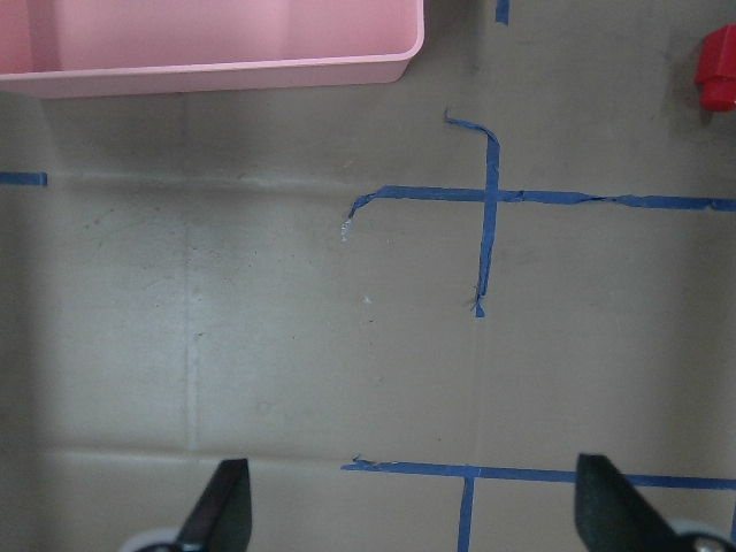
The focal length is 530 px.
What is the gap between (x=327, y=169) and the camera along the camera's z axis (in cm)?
44.0

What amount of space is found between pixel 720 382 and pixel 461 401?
219mm

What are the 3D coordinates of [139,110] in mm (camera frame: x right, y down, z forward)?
(-189, -135, 438)

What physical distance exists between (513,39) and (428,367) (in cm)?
27.5

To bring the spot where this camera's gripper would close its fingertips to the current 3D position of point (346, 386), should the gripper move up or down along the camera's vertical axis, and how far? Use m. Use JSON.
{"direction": "down", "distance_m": 0.038}

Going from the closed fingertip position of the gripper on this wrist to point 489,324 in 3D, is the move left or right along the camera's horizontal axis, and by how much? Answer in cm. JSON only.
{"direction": "right", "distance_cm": 8.9}

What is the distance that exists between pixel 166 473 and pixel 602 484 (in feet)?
1.456

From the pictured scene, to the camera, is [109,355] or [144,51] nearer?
[144,51]

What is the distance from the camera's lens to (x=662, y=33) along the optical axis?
417 millimetres

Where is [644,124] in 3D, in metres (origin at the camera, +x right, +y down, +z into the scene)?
(0.219, -0.121, 0.426)

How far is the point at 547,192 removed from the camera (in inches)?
17.16

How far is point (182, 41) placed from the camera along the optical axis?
42.7cm

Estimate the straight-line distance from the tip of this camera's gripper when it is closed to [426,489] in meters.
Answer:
0.341

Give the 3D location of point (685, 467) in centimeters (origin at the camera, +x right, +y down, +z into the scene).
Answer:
(27.4, 16.6, 46.2)

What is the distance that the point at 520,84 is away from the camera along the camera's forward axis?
425 mm

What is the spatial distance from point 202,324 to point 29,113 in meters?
0.226

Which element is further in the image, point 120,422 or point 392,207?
point 120,422

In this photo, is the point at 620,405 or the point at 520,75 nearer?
the point at 520,75

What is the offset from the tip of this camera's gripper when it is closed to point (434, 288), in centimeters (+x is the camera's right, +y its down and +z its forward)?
(4.2, -4.8, 28.9)

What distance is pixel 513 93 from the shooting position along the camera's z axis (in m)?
0.427

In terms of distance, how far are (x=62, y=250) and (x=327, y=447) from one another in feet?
0.934

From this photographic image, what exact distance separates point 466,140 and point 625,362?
23.0 cm

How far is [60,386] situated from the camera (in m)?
0.473

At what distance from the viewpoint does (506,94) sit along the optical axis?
16.81 inches

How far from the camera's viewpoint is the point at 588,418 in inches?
18.09
